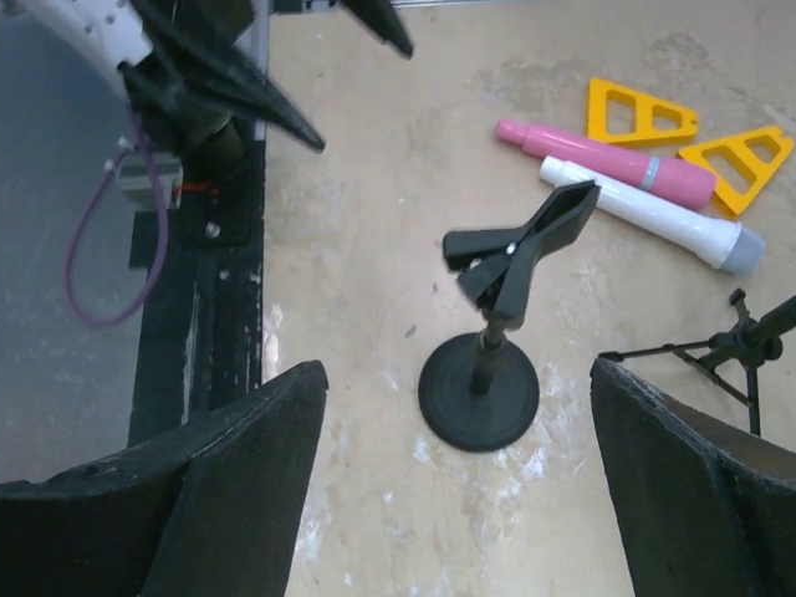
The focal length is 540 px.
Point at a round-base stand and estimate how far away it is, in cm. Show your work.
Pixel: (478, 422)
Opposite edges: (419, 382), (537, 405)
Size in pixels = sqrt((537 - 419)^2 + (405 - 382)^2) = 120 px
Real size: about 10.8 cm
Depth = focal length * real size / size in pixels = 540 * 10.8 / 120 = 48.6 cm
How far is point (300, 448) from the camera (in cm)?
12.6
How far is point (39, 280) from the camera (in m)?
0.516
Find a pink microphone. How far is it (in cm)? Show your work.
Pixel: (679, 180)
Opposite edges: (499, 122), (711, 193)
Size in pixels = sqrt((711 - 499)^2 + (193 - 122)^2) = 224 px
Real size: about 23.2 cm
Depth = focal length * real size / size in pixels = 540 * 23.2 / 224 = 55.9 cm
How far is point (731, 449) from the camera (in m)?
0.083
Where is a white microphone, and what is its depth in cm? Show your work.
Pixel: (726, 245)
Opposite edges: (541, 178), (760, 257)
Size in pixels = sqrt((760 - 541)^2 + (257 - 178)^2) = 233 px
Real size: about 22.8 cm
Depth = focal length * real size / size in pixels = 540 * 22.8 / 233 = 52.8 cm
